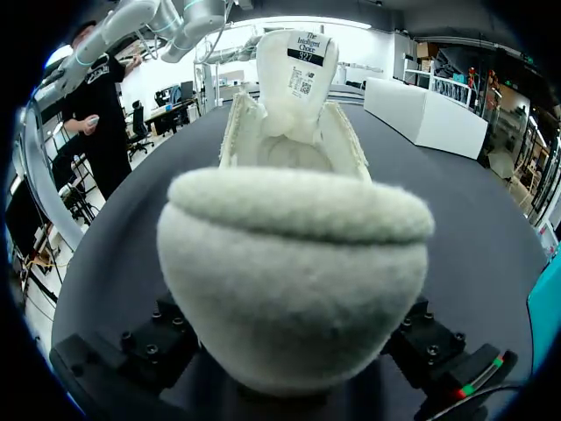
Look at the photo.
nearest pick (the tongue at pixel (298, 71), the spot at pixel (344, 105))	The tongue at pixel (298, 71)
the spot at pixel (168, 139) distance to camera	44 cm
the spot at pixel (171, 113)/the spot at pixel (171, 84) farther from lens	The spot at pixel (171, 84)
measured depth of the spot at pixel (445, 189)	22 cm
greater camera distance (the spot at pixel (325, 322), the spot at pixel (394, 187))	The spot at pixel (394, 187)
